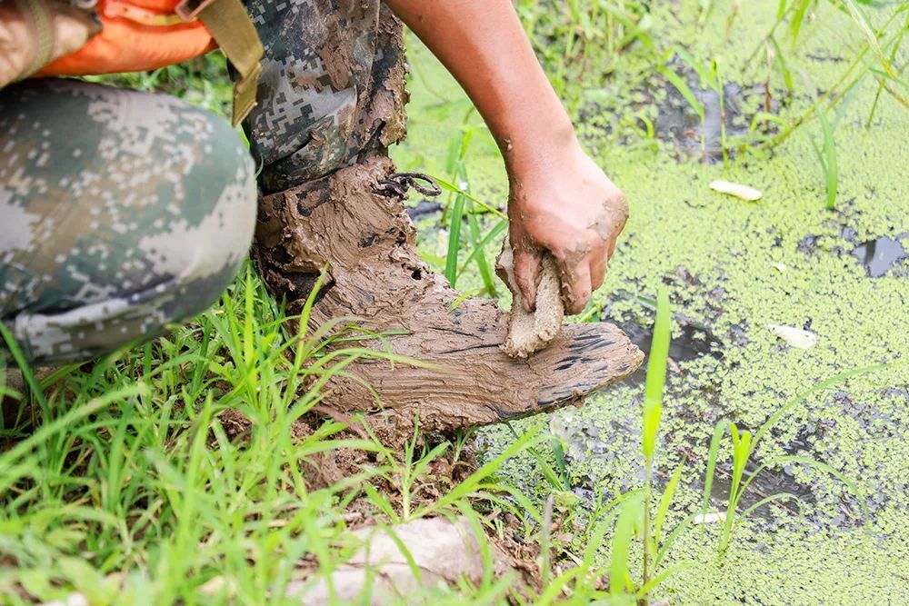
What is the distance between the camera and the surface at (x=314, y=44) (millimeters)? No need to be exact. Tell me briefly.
About 1139 millimeters from the camera.
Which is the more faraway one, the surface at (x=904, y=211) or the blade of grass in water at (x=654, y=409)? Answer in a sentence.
The surface at (x=904, y=211) is farther.
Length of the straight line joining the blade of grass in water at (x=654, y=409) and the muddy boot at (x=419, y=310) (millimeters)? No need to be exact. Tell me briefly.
About 245 millimeters apart.
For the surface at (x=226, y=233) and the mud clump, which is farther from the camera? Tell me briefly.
The mud clump, I'd say.
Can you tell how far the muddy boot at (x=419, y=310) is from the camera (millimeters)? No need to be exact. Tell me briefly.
1192 millimeters, roughly.
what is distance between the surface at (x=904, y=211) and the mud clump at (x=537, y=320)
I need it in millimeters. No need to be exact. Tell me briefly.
592 millimeters
